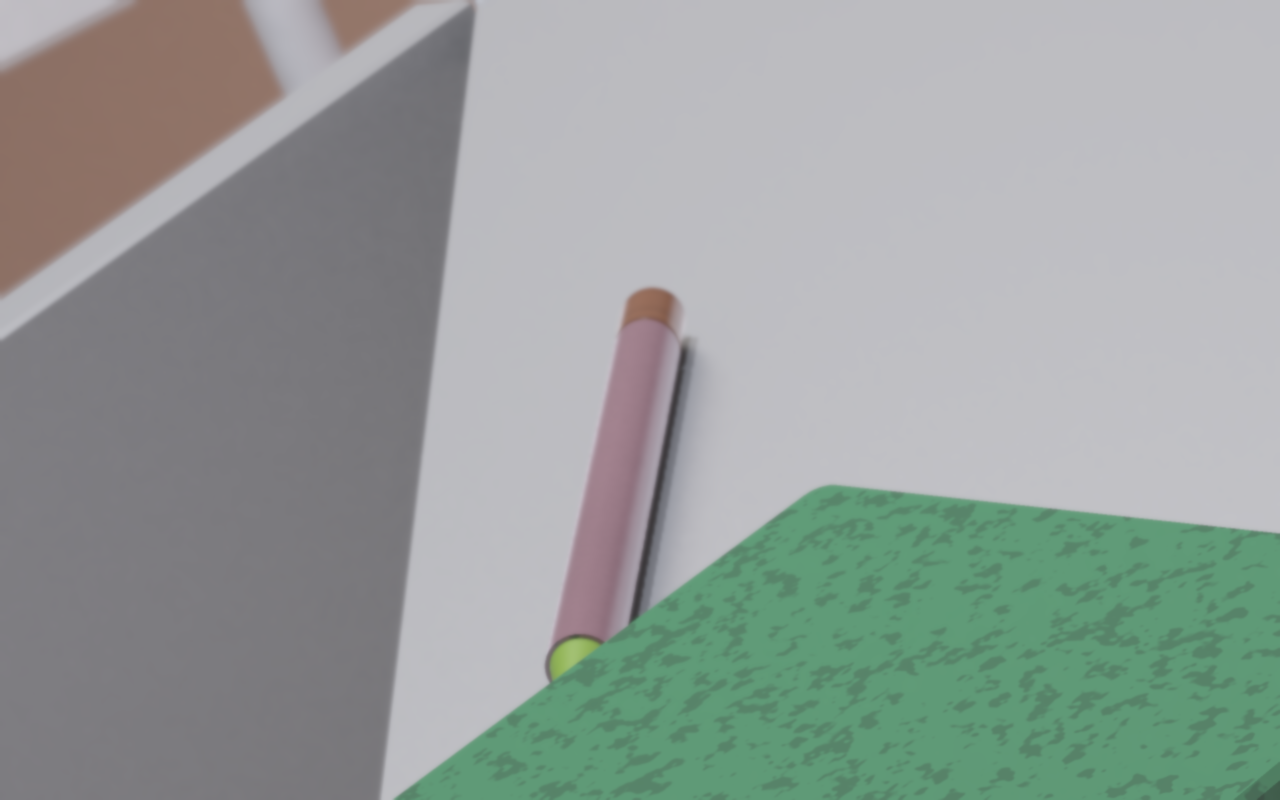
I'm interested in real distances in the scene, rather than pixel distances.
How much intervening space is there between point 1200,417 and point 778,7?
0.227 meters

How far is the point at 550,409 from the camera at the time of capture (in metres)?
0.759

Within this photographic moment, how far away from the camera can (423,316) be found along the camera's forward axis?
0.949 m

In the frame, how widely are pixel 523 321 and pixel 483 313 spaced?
12 mm

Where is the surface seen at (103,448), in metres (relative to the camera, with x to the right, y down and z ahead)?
(-0.088, 0.008, 0.901)

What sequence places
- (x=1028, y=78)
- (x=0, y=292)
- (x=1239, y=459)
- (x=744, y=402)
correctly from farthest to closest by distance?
(x=0, y=292) > (x=1028, y=78) > (x=744, y=402) > (x=1239, y=459)

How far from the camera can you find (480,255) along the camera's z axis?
83.0 centimetres

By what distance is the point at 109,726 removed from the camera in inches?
35.51

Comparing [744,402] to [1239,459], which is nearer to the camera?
[1239,459]

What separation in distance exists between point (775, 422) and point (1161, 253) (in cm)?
5.5

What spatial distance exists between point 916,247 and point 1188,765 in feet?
0.773

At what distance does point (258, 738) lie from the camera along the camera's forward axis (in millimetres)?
923

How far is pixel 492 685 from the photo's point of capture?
681 mm

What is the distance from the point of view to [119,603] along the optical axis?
0.903m

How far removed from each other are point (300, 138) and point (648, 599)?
260mm

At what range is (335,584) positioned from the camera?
935 millimetres

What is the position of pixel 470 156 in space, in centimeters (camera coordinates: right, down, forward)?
(-2.7, -3.9, 87.5)

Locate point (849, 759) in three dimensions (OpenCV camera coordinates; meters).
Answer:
(0.021, 0.037, 0.563)

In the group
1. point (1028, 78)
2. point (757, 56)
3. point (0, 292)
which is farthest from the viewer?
point (0, 292)

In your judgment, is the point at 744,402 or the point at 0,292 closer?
the point at 744,402

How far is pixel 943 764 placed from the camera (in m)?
0.554

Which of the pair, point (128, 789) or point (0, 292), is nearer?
point (128, 789)

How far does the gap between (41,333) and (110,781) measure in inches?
2.93
